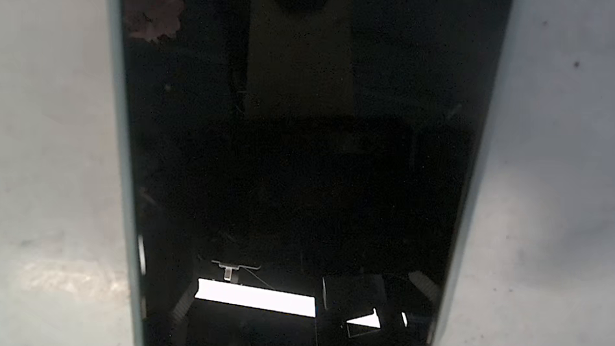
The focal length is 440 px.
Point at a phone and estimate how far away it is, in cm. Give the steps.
Position in the image: (257, 127)
Edges: (125, 188), (468, 201)
Apparent size = √((468 - 125)² + (201 - 188)²) = 343 px
Physical size ≈ 7.6 cm
Distance from the camera = focal length · physical size / apparent size = 440 · 7.6 / 343 = 9.7 cm
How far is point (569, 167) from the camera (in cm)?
10.2
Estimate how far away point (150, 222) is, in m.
0.097
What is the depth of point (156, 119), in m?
0.089
